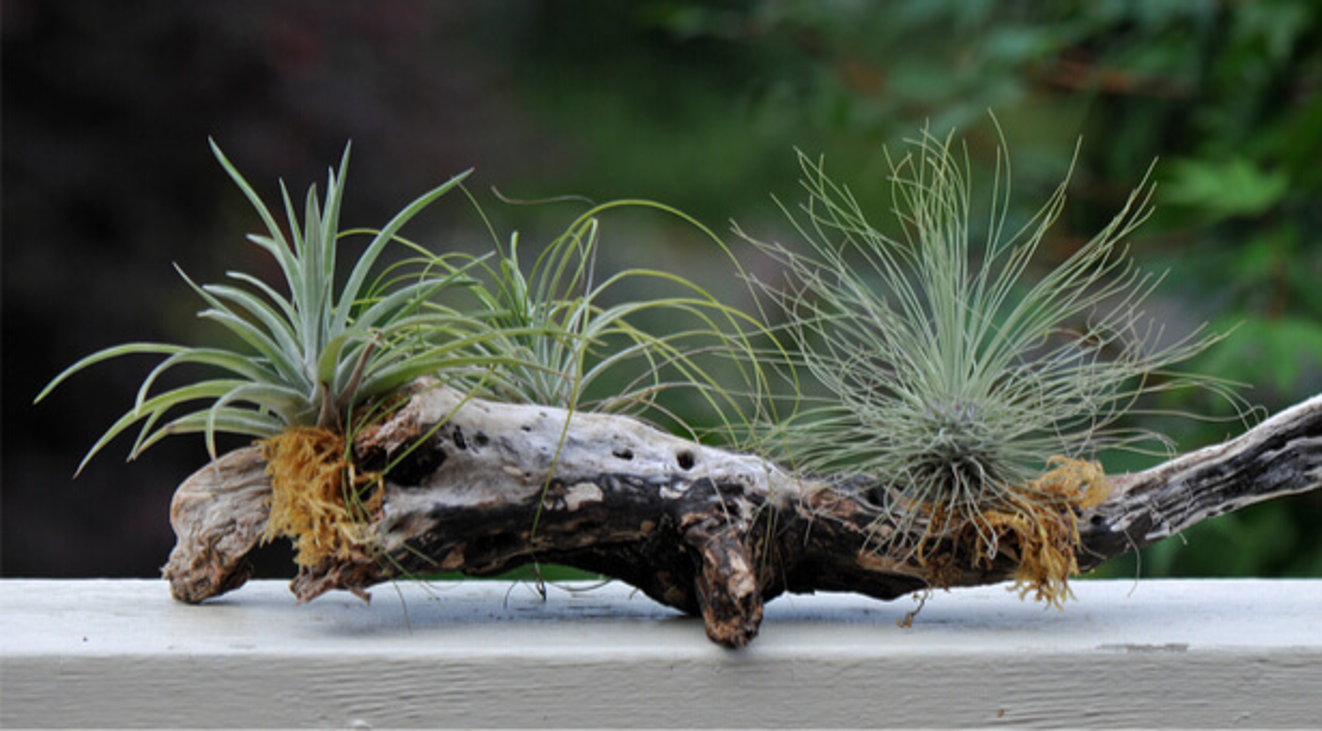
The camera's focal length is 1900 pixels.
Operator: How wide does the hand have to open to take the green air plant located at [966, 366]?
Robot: Approximately 12.0 centimeters
